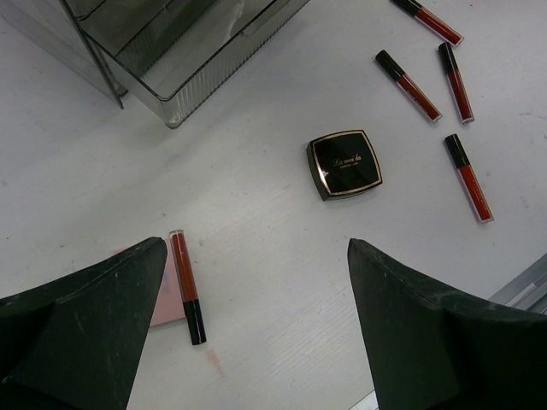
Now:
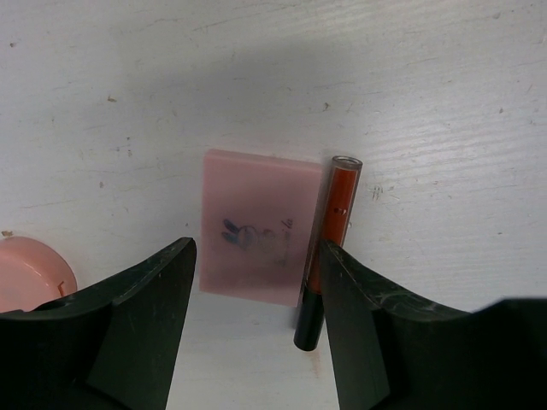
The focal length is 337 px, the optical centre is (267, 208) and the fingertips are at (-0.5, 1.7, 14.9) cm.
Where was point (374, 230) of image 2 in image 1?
[209, 260]
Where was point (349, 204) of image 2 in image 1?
[184, 249]
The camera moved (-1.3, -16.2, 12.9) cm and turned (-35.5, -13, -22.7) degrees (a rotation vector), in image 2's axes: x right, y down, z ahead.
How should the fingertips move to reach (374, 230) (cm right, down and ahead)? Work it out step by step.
Match in image 1: (209, 260)
Lens distortion: small
Corrected for the turn = (209, 260) rotated by (35.5, 13, 22.7) degrees = (313, 30)
Disparity in y = 30 − 230 = -200 px
Pixels from centre = 30 − 208 = -178 px
Depth = (focal length × move down − pixels from centre × move ahead) / disparity = (337 × (-16.2) − (-178) × 12.9) / (-200) = (-5459.4 − (-2296.2)) / (-200) = -3163.2 / (-200) = 15.8 cm
Right of the camera = (x − centre x) × depth / focal length = (374 − 267) × 15.8 / 337 = 5.0 cm
Down from the camera = (y − centre y) × depth / focal length = (230 − 208) × 15.8 / 337 = 1.0 cm
Offset = (right, down, depth) − fingertips = (5.0, 1.0, 15.8) − (-0.5, 1.7, 14.9) = (5.5, -0.7, 0.9) cm
If I closed now, would that point be between the fingertips? no
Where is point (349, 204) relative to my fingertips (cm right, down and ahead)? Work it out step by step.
Match in image 1: (184, 249)
Lens distortion: small
Corrected for the turn = (184, 249) rotated by (35.5, 13, 22.7) degrees = (292, 6)
Disparity in y = 6 − 204 = -198 px
Pixels from centre = 6 − 208 = -202 px
Depth = (focal length × move down − pixels from centre × move ahead) / disparity = (337 × (-16.2) − (-202) × 12.9) / (-198) = (-5459.4 − (-2605.8)) / (-198) = -2853.6 / (-198) = 14.4 cm
Right of the camera = (x − centre x) × depth / focal length = (349 − 267) × 14.4 / 337 = 3.5 cm
Down from the camera = (y − centre y) × depth / focal length = (204 − 208) × 14.4 / 337 = -0.2 cm
Offset = (right, down, depth) − fingertips = (3.5, -0.2, 14.4) − (-0.5, 1.7, 14.9) = (4.0, -1.9, -0.5) cm
If I closed now, would that point be between the fingertips? maybe
